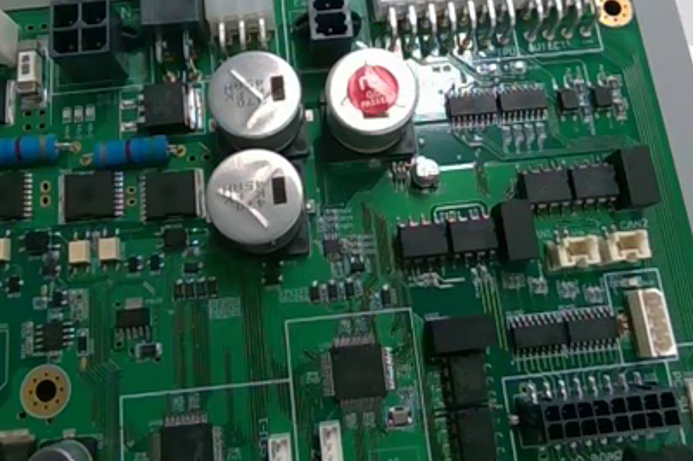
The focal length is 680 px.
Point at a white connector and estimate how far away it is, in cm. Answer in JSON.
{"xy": [650, 320], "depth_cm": 13.0}
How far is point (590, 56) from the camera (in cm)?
14.9
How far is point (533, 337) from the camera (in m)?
0.130
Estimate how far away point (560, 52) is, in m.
0.149
